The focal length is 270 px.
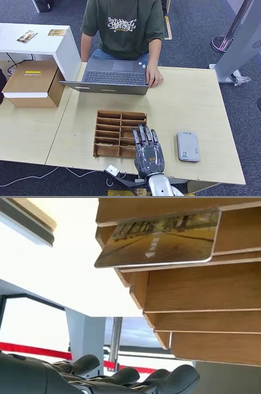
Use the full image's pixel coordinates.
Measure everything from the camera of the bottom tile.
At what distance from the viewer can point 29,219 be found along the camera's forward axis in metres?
0.296

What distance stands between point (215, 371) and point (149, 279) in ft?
0.466

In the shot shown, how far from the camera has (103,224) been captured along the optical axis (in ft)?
0.488

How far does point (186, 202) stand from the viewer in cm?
13.0

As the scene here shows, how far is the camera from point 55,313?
3.989 meters

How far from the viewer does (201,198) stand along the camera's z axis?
127mm

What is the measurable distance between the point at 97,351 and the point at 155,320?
141.5 cm

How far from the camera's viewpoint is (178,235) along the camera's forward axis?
0.119m

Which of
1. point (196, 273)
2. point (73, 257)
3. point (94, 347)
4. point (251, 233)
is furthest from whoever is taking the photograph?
point (94, 347)

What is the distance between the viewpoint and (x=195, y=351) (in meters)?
0.221

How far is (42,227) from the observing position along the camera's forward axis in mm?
311

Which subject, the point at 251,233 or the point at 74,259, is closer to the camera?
the point at 251,233

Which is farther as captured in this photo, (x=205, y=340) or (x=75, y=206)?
(x=75, y=206)

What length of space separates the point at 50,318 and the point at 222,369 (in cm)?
384.1

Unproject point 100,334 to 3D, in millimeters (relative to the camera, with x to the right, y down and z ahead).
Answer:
(-183, 237, 1630)

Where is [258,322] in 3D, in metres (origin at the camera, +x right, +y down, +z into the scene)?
(0.089, 0.019, 0.184)

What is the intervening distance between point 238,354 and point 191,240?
128mm

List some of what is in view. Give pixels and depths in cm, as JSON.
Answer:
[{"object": "room key card", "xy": [158, 238], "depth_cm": 12.3}]
